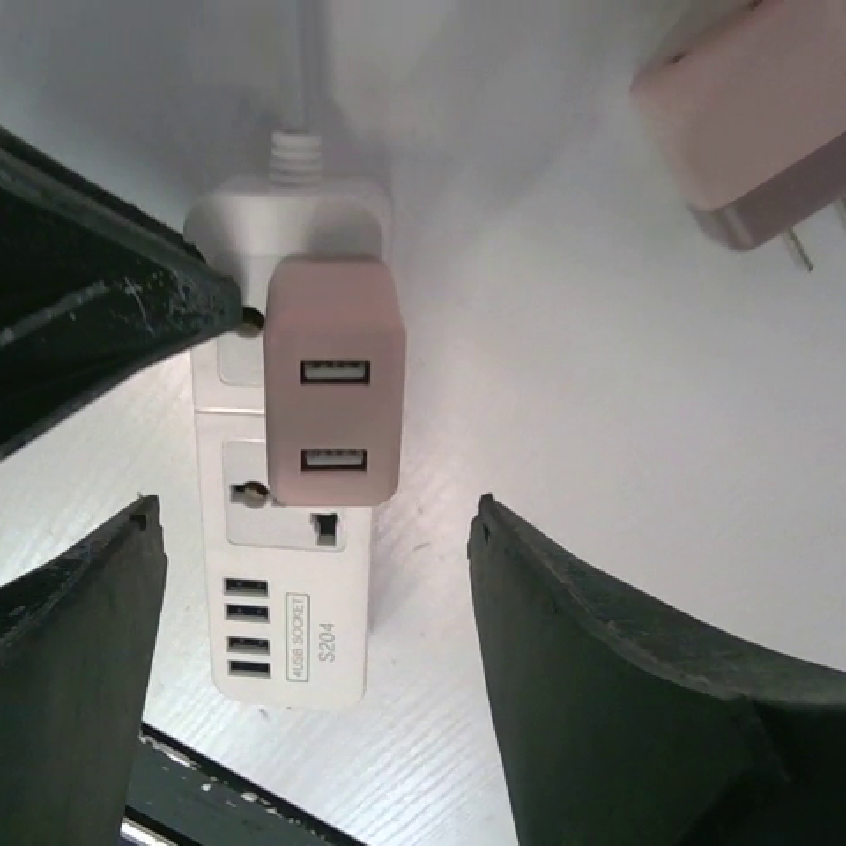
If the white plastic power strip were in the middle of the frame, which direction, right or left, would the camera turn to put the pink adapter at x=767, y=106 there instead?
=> Right
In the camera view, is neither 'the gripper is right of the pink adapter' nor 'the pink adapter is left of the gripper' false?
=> No
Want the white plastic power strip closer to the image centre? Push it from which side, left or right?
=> Left
